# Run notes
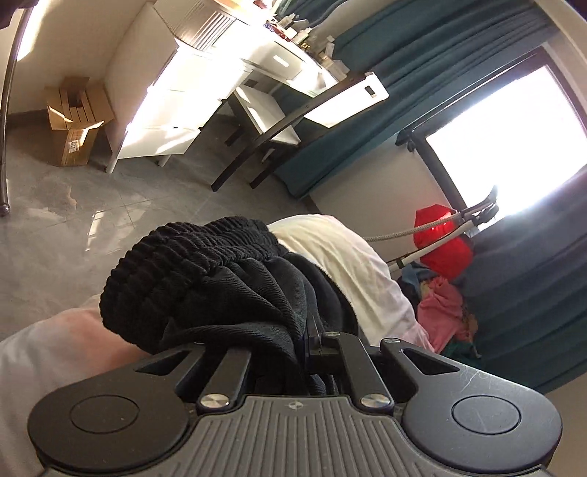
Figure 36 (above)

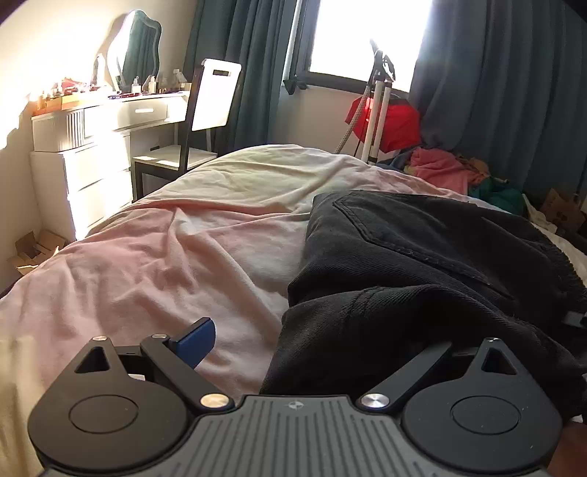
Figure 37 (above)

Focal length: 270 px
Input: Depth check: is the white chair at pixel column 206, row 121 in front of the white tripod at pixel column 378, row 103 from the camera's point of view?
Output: no
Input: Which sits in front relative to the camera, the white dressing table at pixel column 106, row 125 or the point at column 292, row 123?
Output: the white dressing table at pixel column 106, row 125
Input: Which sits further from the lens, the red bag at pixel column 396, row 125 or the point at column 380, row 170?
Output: the red bag at pixel column 396, row 125
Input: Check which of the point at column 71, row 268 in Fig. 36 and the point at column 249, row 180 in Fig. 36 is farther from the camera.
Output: the point at column 249, row 180 in Fig. 36
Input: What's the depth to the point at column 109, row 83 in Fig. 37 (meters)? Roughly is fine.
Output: 1.0 m
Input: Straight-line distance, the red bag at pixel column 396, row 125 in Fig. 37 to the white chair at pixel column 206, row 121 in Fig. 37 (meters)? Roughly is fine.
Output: 0.9 m
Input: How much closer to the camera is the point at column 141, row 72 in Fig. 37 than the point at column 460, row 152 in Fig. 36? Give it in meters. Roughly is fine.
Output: 0.3 m
